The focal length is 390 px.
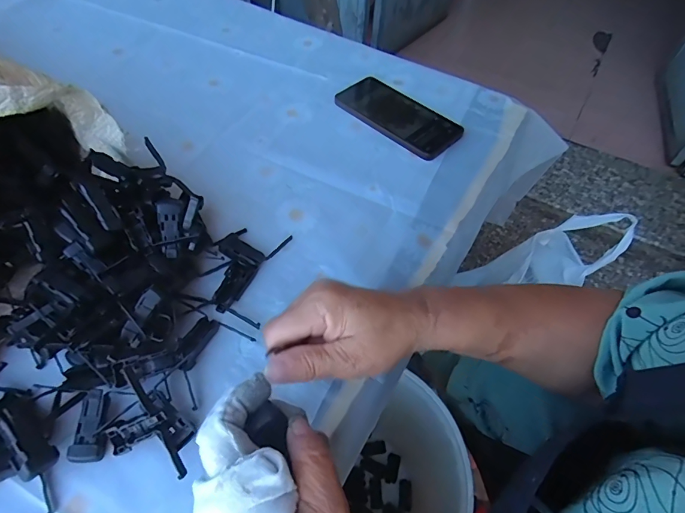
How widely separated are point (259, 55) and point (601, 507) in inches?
25.39

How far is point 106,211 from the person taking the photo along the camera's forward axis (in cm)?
31.0

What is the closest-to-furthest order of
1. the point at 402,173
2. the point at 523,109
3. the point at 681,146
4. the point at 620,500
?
the point at 620,500 < the point at 402,173 < the point at 523,109 < the point at 681,146

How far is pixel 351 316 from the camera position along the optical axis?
0.251 m

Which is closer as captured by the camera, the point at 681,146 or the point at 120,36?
the point at 120,36

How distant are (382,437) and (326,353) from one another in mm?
572

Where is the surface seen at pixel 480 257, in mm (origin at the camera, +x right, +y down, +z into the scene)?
(353, 2, 1001)

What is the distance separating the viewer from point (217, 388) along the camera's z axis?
312 mm

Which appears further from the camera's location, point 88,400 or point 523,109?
point 523,109

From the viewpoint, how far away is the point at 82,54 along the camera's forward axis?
568 mm

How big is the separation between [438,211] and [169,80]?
1.356ft

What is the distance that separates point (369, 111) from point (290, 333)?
0.366 m

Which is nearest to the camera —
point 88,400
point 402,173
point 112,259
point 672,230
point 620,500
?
point 620,500

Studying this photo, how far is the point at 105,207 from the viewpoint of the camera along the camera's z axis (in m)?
0.310

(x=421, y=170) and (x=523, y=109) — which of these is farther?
(x=523, y=109)

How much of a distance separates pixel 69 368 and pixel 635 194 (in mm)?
1320

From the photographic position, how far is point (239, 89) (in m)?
0.549

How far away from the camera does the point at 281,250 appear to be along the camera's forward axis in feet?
1.285

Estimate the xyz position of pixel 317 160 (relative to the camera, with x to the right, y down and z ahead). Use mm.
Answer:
(-30, -114, 466)

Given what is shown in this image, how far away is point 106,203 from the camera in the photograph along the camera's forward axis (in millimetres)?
310

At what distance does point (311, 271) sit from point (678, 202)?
1188 millimetres

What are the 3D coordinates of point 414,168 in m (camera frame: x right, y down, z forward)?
(0.085, -0.105, 0.464)

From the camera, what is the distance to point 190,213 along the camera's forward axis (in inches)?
13.01
